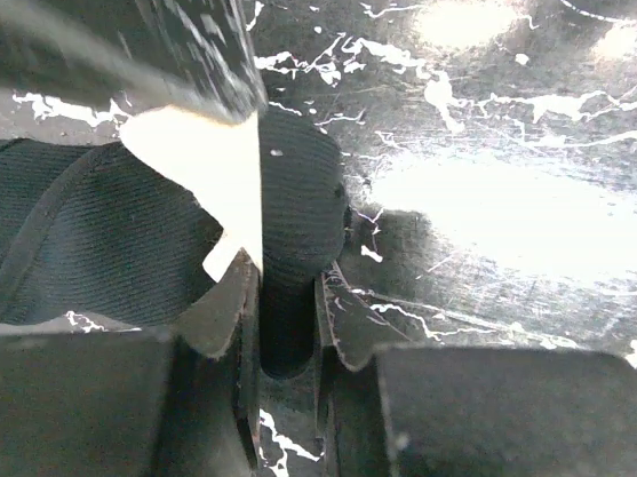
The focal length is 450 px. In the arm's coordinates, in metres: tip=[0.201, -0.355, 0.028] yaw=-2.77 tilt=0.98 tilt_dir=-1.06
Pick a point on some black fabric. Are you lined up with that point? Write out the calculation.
Black fabric: pixel (46, 230)
Where the gripper would land, going straight down: (292, 264)
Offset right in the picture ≈ -0.081 m
Offset up in the picture ≈ 0.010 m
Picture right, in the arm's axes = (cos(yaw), sin(yaw)) = (cos(-2.77), sin(-2.77)) = (-0.932, -0.363)
Picture up, in the arm's axes = (-sin(yaw), cos(yaw)) = (0.363, -0.932)
Move = offset right × picture right + offset up × picture up = -0.081 × (-0.932, -0.363) + 0.010 × (0.363, -0.932) = (0.079, 0.020) m
Goal = tip + move = (0.201, -0.355) + (0.079, 0.020) = (0.280, -0.335) m
Distance to move = √(0.079² + 0.020²) = 0.081 m
Lined up (within 0.02 m)? 0.081 ≥ 0.02, so no
